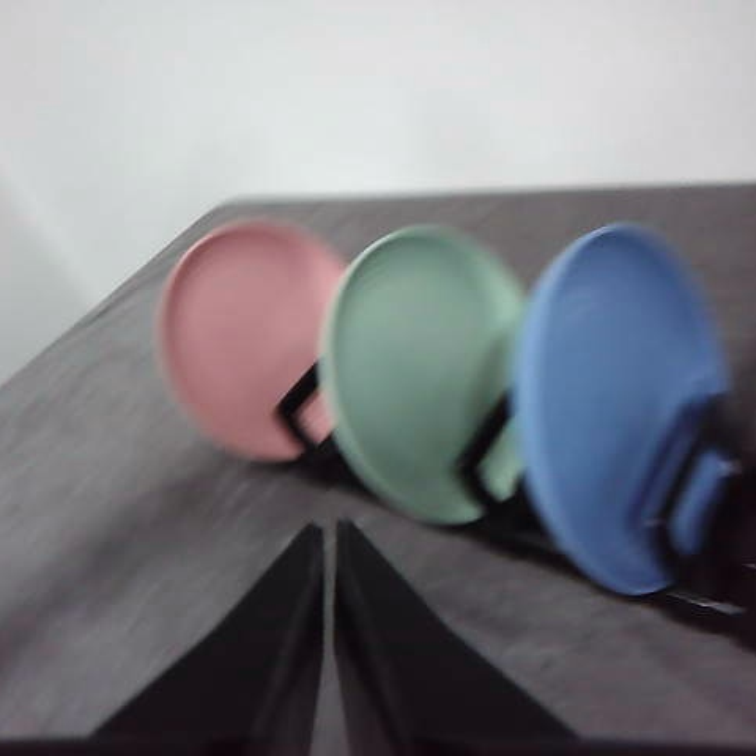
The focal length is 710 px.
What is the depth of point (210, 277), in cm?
58.0
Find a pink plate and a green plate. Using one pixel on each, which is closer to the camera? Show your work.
Pink plate: at (244, 300), depth ≈ 60.2 cm
Green plate: at (416, 339), depth ≈ 48.7 cm
Compare the depths: 48.7 < 60.2
Closer: green plate
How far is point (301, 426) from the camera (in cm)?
57.4
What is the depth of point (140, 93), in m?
1.116
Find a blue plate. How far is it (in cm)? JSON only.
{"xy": [619, 370], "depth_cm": 41.8}
